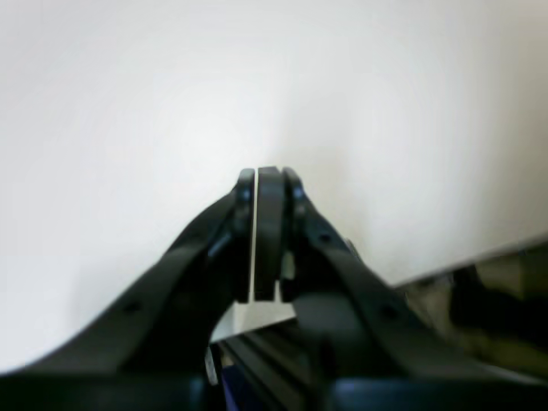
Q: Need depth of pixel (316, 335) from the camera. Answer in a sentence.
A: From where the picture was taken, pixel (316, 335) is about 3.1 inches away.
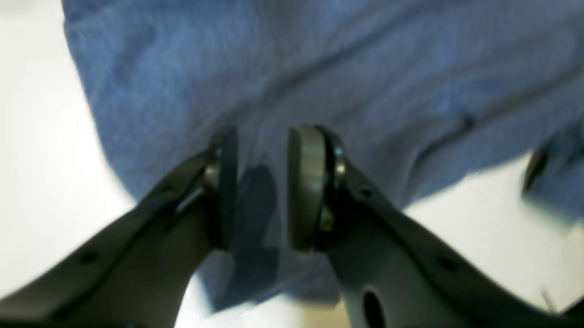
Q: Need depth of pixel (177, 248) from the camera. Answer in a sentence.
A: From where the picture was taken, pixel (177, 248) is about 3.1 inches away.
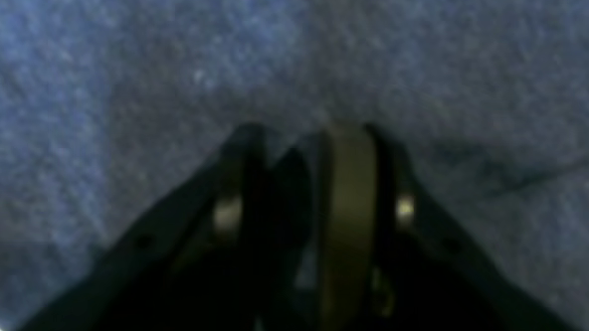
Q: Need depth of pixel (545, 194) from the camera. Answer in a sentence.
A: From where the picture was taken, pixel (545, 194) is about 4.9 inches away.
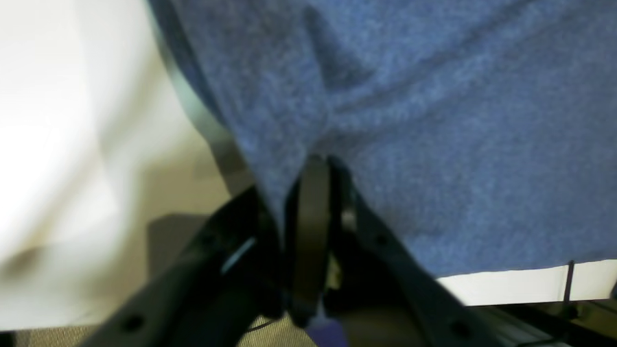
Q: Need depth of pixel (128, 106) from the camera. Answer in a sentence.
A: From where the picture was taken, pixel (128, 106) is about 4.4 inches away.
